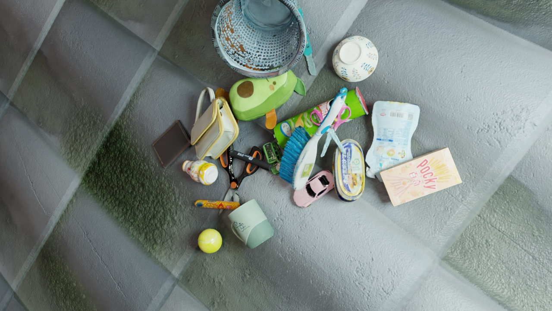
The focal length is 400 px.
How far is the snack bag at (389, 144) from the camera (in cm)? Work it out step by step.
Edge pixels: (389, 101), (378, 177)
Physical span parallel to the image plane ≈ 18.1 cm
Apparent span = √((389 - 378)² + (177 - 101)²) = 77 px
Distance from the camera = focal length · physical span / apparent span = 400 · 18.1 / 77 = 94.0 cm
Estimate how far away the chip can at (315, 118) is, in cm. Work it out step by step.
Edge pixels: (276, 140), (364, 99)
Physical span parallel to the image plane ≈ 24.2 cm
Apparent span = √((364 - 276)² + (140 - 99)²) = 97 px
Distance from the camera = focal length · physical span / apparent span = 400 · 24.2 / 97 = 99.8 cm
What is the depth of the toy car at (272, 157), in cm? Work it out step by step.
Edge pixels: (267, 142), (278, 173)
Physical span parallel to the image plane ≈ 8.7 cm
Apparent span = √((278 - 267)² + (173 - 142)²) = 33 px
Distance from the camera = focal length · physical span / apparent span = 400 · 8.7 / 33 = 105.5 cm
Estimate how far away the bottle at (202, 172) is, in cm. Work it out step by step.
Edge pixels: (182, 164), (217, 177)
Physical span parallel to the image plane ≈ 10.5 cm
Apparent span = √((217 - 182)² + (177 - 164)²) = 37 px
Distance from the camera = focal length · physical span / apparent span = 400 · 10.5 / 37 = 113.5 cm
